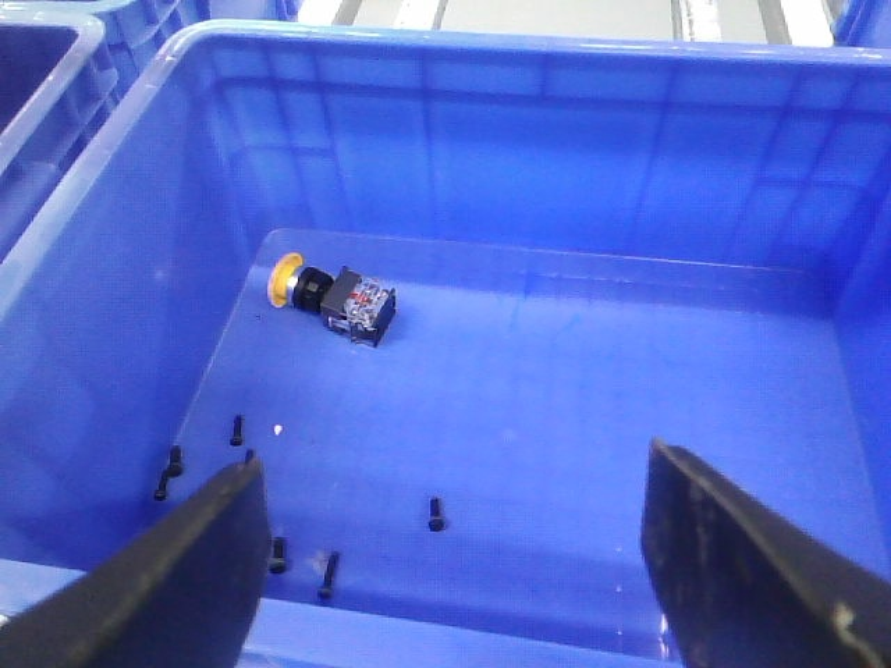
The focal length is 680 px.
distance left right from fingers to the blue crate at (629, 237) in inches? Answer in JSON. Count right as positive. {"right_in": 4.9}
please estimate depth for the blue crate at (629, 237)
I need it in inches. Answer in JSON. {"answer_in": 18.7}
